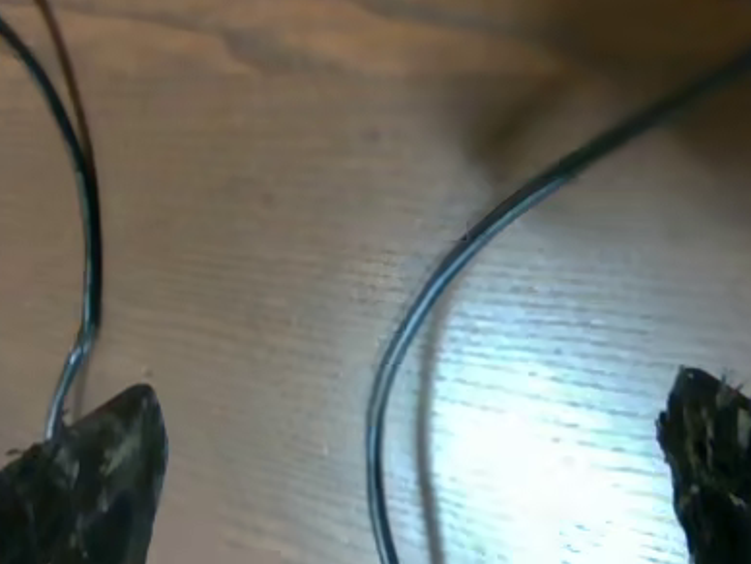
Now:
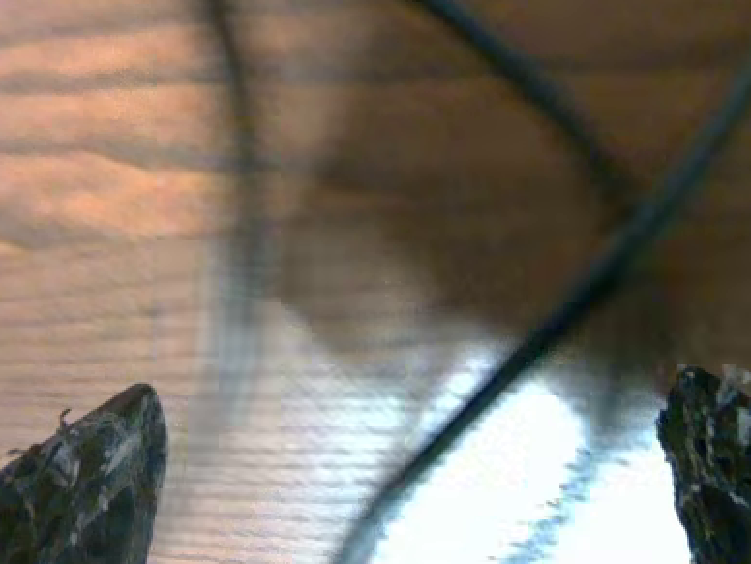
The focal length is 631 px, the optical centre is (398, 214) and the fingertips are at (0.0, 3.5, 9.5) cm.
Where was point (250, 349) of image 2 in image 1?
[449, 175]
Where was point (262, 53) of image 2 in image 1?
out of view
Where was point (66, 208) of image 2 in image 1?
[311, 43]
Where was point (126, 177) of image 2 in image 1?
[370, 24]
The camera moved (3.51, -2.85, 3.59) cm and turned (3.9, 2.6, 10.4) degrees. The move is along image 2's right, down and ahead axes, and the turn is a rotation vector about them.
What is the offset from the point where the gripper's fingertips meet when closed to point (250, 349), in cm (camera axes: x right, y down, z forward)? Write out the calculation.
Match in image 1: (449, 175)
Lens distortion: small
Without the rotation = (449, 175) rotated by (-3.9, -2.6, -10.4) degrees = (416, 212)
Parallax in x = 416 − 250 = 166 px
Pixels from centre = 416 − 398 = 18 px
Depth = (focal length × move right − pixels from centre × move ahead) / parallax = (631 × 3.51 − 18 × 3.59) / 166 = (2214.81 − 64.62) / 166 = 2150.19 / 166 = 13.0 cm
Right of the camera = (x − centre x) × depth / focal length = (250 − 398) × 13.0 / 631 = -3.0 cm
Down from the camera = (y − centre y) × depth / focal length = (349 − 214) × 13.0 / 631 = 2.8 cm
Offset = (right, down, depth) − fingertips = (-3.0, 2.8, 13.0) − (0.0, 3.5, 9.5) = (-3.0, -0.7, 3.5) cm
Would closing now pinch that exact spot? no
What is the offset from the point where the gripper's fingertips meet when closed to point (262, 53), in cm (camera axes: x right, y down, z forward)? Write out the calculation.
Match in image 1: out of view, so can't triangulate
Estimated depth ≈ 12.1 cm
Right of the camera = (x − centre x) × depth / focal length = (262 − 398) × 12.1 / 631 = -2.6 cm
Down from the camera = (y − centre y) × depth / focal length = (53 − 214) × 12.1 / 631 = -3.1 cm
Offset = (right, down, depth) − fingertips = (-2.6, -3.1, 12.1) − (0.0, 3.5, 9.5) = (-2.6, -6.6, 2.6) cm
Would closing now pinch that exact spot? no
